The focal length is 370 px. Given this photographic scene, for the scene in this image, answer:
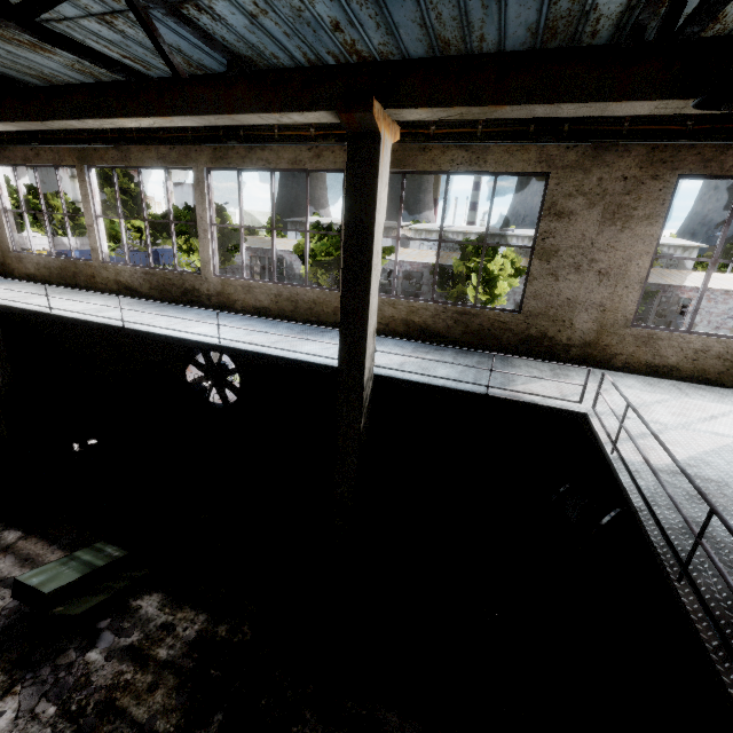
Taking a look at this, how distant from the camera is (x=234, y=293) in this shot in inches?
387

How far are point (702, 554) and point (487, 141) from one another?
6.94 meters

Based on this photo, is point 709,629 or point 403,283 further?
point 403,283

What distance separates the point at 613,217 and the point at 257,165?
7.54 metres

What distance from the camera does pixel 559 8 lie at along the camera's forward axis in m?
5.23

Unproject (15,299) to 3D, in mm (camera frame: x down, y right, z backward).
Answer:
(-1795, -9406, -9820)

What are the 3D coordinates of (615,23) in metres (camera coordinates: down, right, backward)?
(-5.11, 3.71, -5.46)

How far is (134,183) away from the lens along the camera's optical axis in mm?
32156

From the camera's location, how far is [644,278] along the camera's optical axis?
22.2 feet

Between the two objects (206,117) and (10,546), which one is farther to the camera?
(10,546)

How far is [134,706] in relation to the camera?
5.05 metres

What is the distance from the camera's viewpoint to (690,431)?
5066mm

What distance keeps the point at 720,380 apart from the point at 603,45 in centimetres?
622

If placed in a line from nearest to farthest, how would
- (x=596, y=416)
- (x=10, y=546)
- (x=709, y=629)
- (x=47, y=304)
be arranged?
1. (x=709, y=629)
2. (x=596, y=416)
3. (x=10, y=546)
4. (x=47, y=304)

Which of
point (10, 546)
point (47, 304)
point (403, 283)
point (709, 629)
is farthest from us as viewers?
point (403, 283)

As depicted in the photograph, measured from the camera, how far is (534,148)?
671cm

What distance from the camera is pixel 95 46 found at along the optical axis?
293 inches

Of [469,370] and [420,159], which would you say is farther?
[420,159]

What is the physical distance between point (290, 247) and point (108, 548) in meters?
29.9

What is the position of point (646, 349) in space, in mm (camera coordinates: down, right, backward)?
(-321, 5408, -7078)

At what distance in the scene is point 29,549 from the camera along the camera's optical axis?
7.28 m

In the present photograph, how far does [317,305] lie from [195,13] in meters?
5.52

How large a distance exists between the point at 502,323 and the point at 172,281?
8911mm
